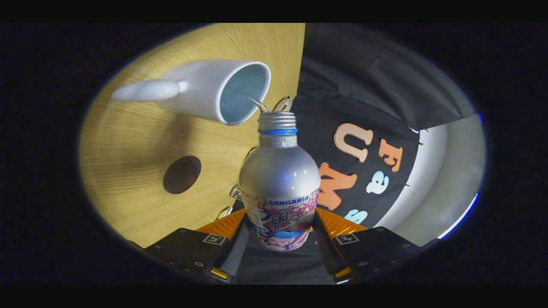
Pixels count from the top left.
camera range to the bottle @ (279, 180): 8.6 cm
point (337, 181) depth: 92.4 cm
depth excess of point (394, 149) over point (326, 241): 94.9 cm
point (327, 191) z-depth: 90.9 cm
